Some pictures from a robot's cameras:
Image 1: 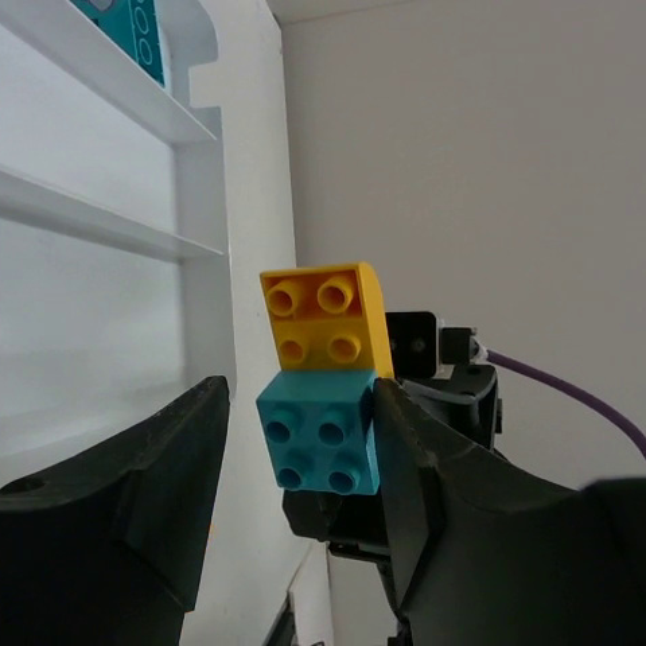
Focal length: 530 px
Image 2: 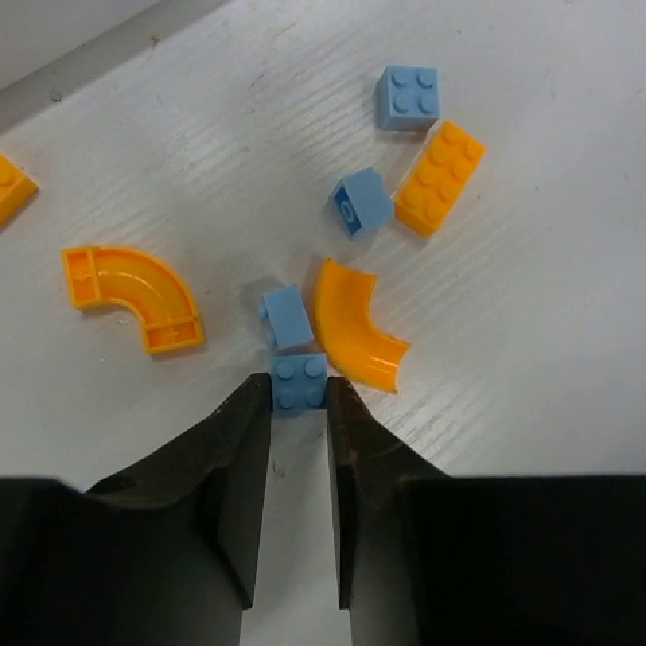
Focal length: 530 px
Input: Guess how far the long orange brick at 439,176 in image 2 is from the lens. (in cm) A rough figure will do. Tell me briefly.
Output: Somewhere near 16 centimeters.
